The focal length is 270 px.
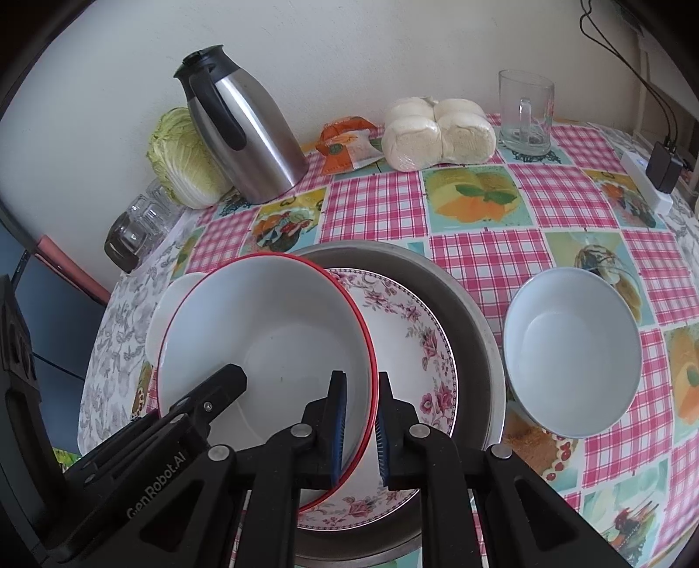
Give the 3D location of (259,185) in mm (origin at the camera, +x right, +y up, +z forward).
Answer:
(-147, 191, 368)

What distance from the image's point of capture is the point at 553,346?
154mm

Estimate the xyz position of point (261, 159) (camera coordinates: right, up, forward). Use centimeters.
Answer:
(-13.5, 21.8, 33.4)

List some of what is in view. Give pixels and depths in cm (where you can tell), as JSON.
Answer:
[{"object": "floral plate", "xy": [415, 345], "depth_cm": 17.3}, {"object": "counter", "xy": [481, 254], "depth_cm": 23.4}, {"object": "wide steel basin", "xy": [463, 297], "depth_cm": 15.6}, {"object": "glass mug", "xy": [524, 114]}, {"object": "pale round bowl", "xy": [572, 350], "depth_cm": 14.7}, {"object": "orange packet", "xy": [350, 147], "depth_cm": 32.2}]

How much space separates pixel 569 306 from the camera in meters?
0.153

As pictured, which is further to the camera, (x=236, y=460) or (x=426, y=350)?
(x=426, y=350)

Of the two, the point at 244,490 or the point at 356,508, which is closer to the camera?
the point at 244,490

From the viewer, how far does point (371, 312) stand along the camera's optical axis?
0.643 feet

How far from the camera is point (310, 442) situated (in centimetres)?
7.2

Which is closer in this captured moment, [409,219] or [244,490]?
[244,490]

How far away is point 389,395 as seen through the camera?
0.094 metres

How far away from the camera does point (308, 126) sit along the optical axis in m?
0.448

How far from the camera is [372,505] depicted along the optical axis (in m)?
0.123

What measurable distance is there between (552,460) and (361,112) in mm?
585

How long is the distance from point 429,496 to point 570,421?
0.143m

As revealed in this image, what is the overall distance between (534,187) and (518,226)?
77mm

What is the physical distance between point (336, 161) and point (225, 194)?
0.259 meters

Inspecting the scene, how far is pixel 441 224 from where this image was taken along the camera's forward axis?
10.34 inches
